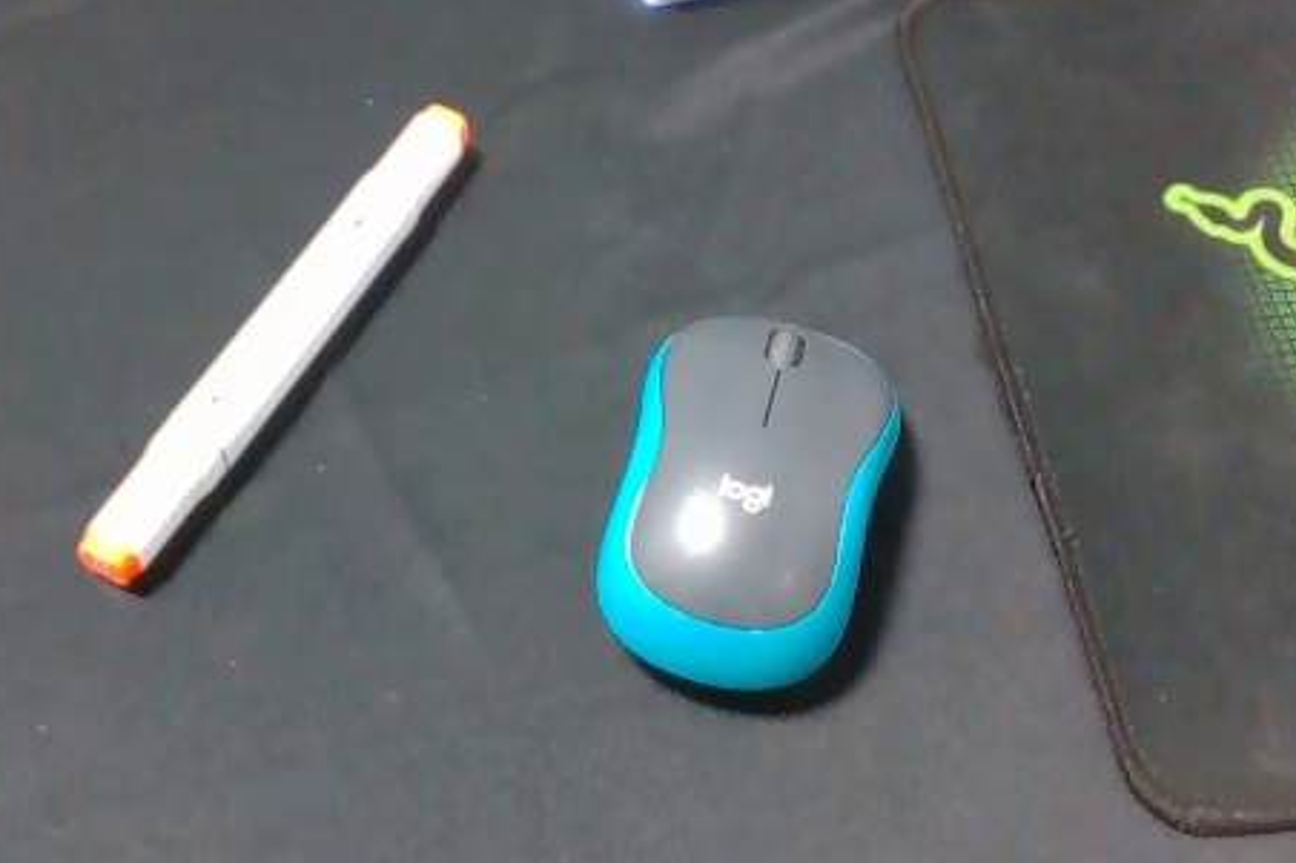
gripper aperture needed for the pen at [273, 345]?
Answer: 19 millimetres.
